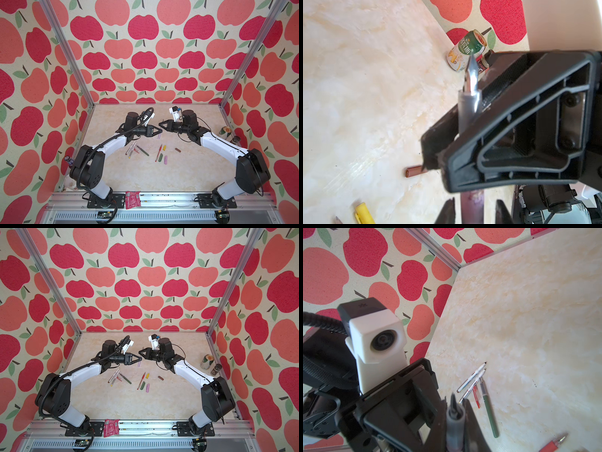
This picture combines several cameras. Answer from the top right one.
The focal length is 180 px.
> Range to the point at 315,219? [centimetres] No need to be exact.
22 centimetres.
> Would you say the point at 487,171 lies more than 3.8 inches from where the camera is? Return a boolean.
False
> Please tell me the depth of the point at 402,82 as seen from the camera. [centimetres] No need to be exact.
39 centimetres.
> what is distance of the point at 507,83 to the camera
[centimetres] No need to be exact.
10 centimetres.
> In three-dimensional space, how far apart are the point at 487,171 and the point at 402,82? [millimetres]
344 millimetres.
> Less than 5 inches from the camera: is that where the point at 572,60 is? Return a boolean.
True
